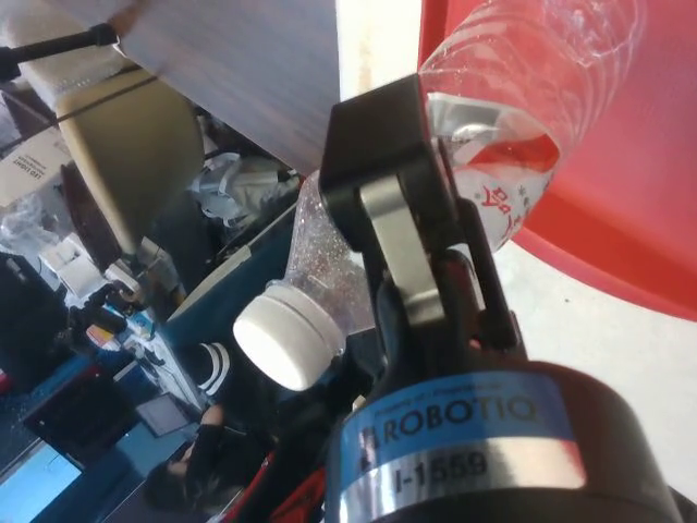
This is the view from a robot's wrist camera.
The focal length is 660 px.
depth to point 234,70: 0.68 m.
point 74,80 z distance from camera: 1.56 m.
point 354,15 z distance from camera: 0.47 m.
farther from viewpoint point 247,28 vs point 197,209: Point 197,209.
distance from camera to point 104,193: 1.60 m.
point 194,245 distance from lens: 2.53 m.
